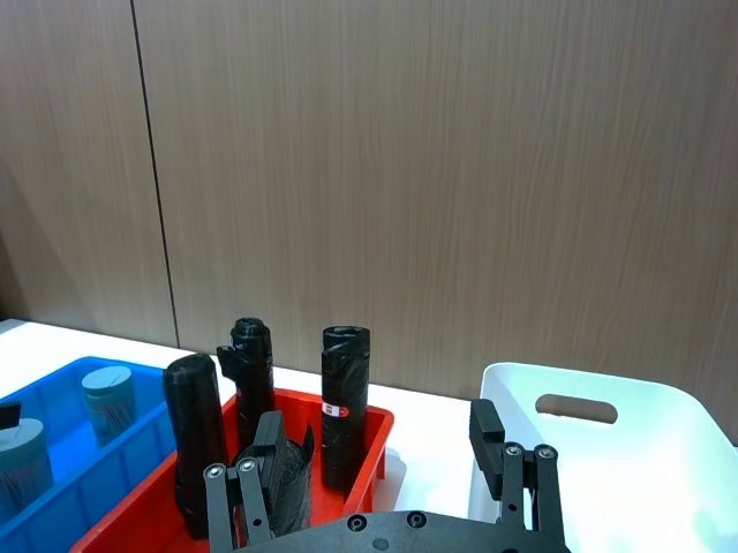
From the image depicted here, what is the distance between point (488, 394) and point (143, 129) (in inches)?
22.83

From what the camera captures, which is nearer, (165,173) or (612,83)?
(612,83)

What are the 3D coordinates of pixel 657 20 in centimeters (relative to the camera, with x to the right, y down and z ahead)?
(27.9, -24.7, 43.2)

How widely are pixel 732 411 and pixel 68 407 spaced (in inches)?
30.50

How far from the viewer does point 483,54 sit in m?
0.49

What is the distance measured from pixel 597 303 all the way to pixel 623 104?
218mm

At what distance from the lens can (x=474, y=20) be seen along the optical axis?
47.9cm

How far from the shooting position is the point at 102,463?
1.304ft

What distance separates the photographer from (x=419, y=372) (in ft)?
2.06

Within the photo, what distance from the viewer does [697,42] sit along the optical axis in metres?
0.43

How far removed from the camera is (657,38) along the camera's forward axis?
1.429 ft

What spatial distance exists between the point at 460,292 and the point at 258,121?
13.42 inches

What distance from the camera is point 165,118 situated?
24.70 inches

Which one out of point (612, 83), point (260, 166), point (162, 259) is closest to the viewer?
point (612, 83)

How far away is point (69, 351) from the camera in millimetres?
732

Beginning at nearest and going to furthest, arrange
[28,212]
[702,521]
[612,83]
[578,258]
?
[702,521], [612,83], [578,258], [28,212]

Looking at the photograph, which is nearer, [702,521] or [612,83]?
[702,521]

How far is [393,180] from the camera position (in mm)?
557

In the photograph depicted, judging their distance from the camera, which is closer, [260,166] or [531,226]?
[531,226]

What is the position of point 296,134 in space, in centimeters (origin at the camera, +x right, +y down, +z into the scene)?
(-8.9, -18.2, 57.8)

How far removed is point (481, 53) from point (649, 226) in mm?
260

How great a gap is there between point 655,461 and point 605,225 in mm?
247

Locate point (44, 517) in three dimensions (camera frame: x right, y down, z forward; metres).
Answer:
(-0.249, 0.186, 0.347)
